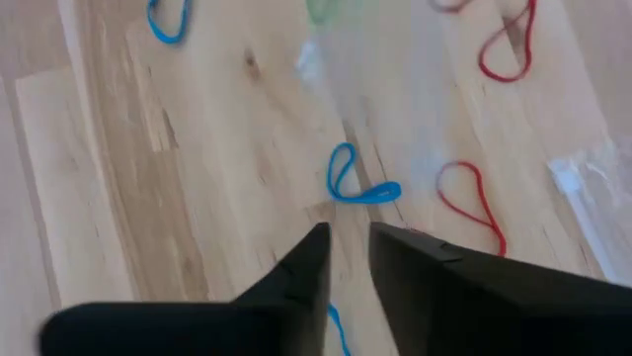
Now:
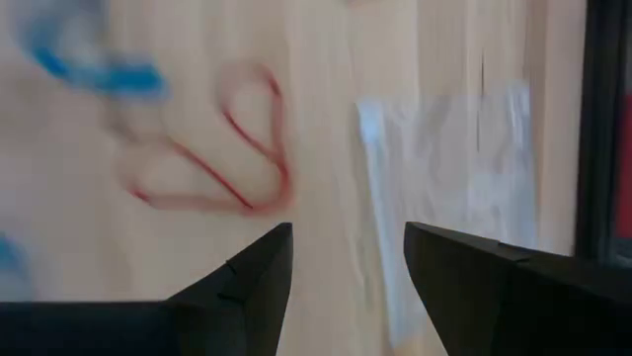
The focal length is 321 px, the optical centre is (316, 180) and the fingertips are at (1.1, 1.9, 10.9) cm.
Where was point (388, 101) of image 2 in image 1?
[578, 151]
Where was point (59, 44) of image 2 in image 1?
[338, 183]
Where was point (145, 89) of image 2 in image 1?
[385, 196]
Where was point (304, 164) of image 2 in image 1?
[515, 226]
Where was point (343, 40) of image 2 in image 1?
[521, 117]
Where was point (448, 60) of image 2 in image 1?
out of view
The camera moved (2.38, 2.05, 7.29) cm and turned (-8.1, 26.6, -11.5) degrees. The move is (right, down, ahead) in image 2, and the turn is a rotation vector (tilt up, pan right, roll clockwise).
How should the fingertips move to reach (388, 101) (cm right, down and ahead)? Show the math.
Same point in image 1: (578, 151)
Lens distortion: small
With the camera's turn undone = (578, 151) rotated by (8.1, -26.6, 11.5) degrees = (394, 145)
Disparity in y = 145 − 101 = 44 px
Pixels from centre = 145 − 180 = -35 px
Depth = (focal length × move down − pixels from centre × move ahead) / disparity = (321 × 2.05 − (-35) × 7.29) / 44 = (658.05 − (-255.15)) / 44 = 913.2 / 44 = 20.8 cm
Right of the camera = (x − centre x) × depth / focal length = (388 − 316) × 20.8 / 321 = 4.7 cm
Down from the camera = (y − centre y) × depth / focal length = (101 − 180) × 20.8 / 321 = -5.1 cm
From the fingertips = (right, down, depth) − fingertips = (4.7, -5.1, 20.8) − (1.1, 1.9, 10.9) = (3.6, -7.0, 9.9) cm
If I closed now, would that point be between the fingertips? no
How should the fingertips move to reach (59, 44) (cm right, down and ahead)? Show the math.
Same point in image 1: (338, 183)
Lens distortion: small
With the camera's turn undone = (338, 183) rotated by (8.1, -26.6, 11.5) degrees = (186, 124)
Disparity in x = 186 − 59 = 127 px
Pixels from centre = 186 − 316 = -130 px
Depth = (focal length × move right − pixels from centre × move ahead) / disparity = (321 × 2.38 − (-130) × 7.29) / 127 = (763.98 − (-947.7)) / 127 = 1711.68 / 127 = 13.5 cm
Right of the camera ≈ -11.0 cm
Down from the camera ≈ -5.8 cm
From the fingertips = (right, down, depth) − fingertips = (-11.0, -5.8, 13.5) − (1.1, 1.9, 10.9) = (-12.1, -7.7, 2.6) cm
If I closed now, would that point be between the fingertips? no
